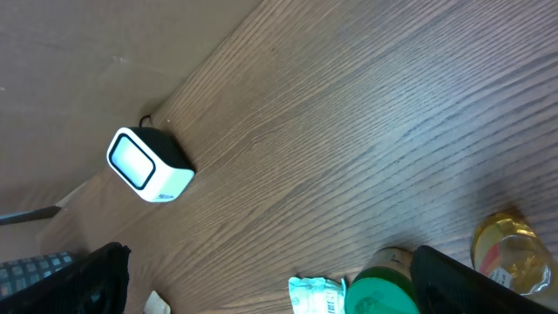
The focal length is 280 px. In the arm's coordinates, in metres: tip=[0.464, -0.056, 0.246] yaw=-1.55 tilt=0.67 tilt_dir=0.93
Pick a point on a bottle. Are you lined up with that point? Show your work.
Bottle: pixel (512, 258)
Spot straight below the gripper: (398, 181)
Gap right in the picture ≈ 0.088 m
Gap up in the picture ≈ -0.041 m
Picture right, in the arm's axes = (cos(yaw), sin(yaw)) = (cos(-1.55), sin(-1.55)) = (0.021, -1.000)
Picture up, in the arm's axes = (-sin(yaw), cos(yaw)) = (1.000, 0.021)
Move = gap right × picture right + gap up × picture up = 0.088 × (0.021, -1.000) + (-0.041) × (1.000, 0.021) = (-0.039, -0.089) m
Target = tip + move = (0.464, -0.056) + (-0.039, -0.089) = (0.425, -0.145) m
Distance to move = √((-0.039)² + (-0.089)²) = 0.097 m
Lined up (within 0.02 m)? 0.097 ≥ 0.02, so no
